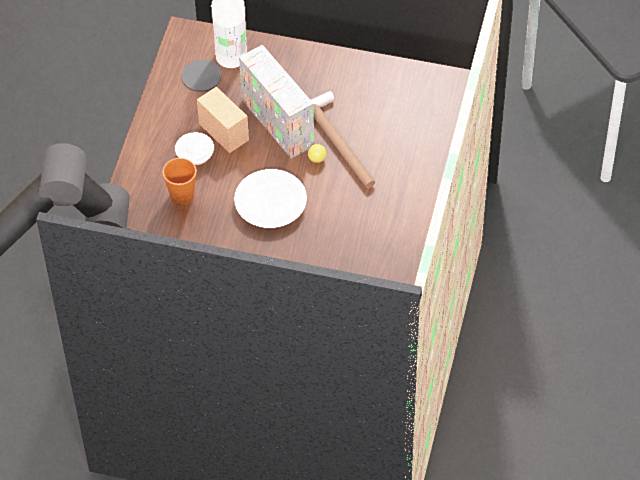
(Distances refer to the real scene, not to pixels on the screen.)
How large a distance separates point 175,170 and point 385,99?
1.802ft

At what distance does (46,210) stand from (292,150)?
64.9 centimetres

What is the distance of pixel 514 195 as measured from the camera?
587.2 centimetres

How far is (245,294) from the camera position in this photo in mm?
4551

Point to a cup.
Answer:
(180,180)

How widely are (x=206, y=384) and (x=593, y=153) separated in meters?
1.56

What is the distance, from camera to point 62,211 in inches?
230.79

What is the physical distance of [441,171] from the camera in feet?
16.46

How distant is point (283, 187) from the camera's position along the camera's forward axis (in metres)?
4.99

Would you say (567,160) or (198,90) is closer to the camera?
(198,90)

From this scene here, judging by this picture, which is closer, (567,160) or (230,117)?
(230,117)

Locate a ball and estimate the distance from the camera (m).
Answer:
(317, 153), 5.002 m

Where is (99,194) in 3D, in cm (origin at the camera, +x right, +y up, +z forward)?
(-47.9, 9.9, 469.9)

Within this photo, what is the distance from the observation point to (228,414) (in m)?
4.99

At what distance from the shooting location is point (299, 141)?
16.439 feet

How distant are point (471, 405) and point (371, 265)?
776 millimetres

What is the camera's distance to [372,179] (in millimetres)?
4977

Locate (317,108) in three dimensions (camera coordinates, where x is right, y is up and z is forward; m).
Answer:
(-0.006, 0.309, 5.094)

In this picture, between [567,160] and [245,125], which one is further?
[567,160]
